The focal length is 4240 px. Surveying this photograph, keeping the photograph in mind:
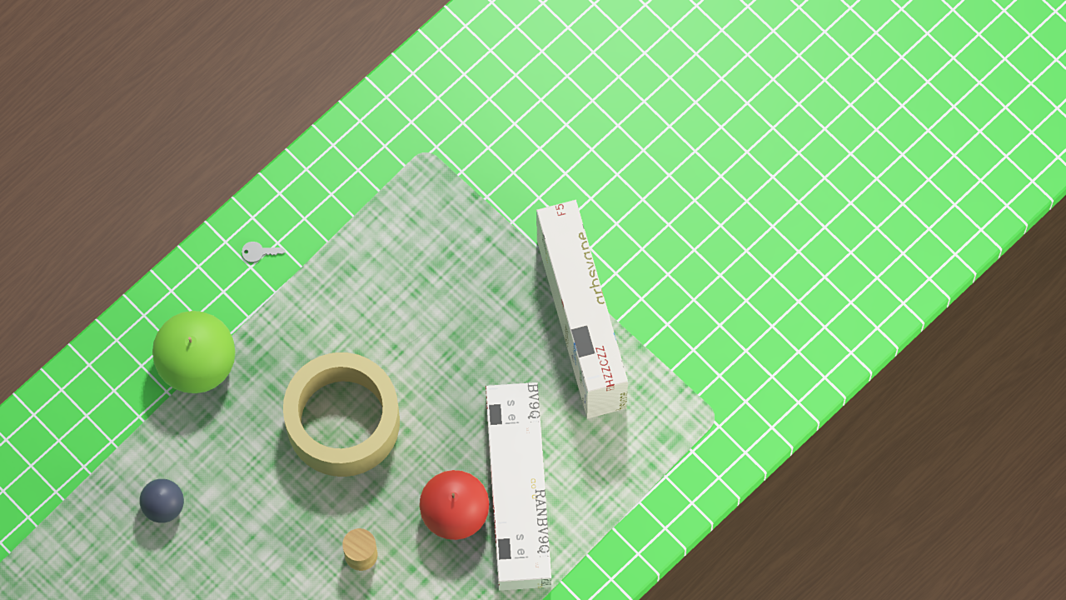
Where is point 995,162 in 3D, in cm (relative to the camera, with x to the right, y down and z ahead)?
(42.6, -12.6, 390.4)

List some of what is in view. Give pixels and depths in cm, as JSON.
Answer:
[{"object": "ball", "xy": [161, 500], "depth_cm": 377.4}, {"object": "box", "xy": [518, 486], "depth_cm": 378.0}]

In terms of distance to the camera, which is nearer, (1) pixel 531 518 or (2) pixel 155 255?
(1) pixel 531 518

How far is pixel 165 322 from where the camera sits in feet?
12.505

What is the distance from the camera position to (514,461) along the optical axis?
378.6 centimetres

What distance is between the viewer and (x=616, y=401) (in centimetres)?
380.3

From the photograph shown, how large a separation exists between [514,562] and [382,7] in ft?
3.587

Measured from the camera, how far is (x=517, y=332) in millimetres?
3858

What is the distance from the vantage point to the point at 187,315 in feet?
12.481

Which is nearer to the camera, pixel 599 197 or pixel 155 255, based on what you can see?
pixel 599 197

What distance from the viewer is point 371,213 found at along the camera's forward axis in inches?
153.24

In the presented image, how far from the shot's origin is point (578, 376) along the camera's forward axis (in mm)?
3808

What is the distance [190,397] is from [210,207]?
2.635ft

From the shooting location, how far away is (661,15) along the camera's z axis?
3.949 meters

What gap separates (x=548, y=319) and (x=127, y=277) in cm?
86.8

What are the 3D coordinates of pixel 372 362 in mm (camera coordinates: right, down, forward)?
(-144, 56, 3801)

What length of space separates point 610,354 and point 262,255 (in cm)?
35.2
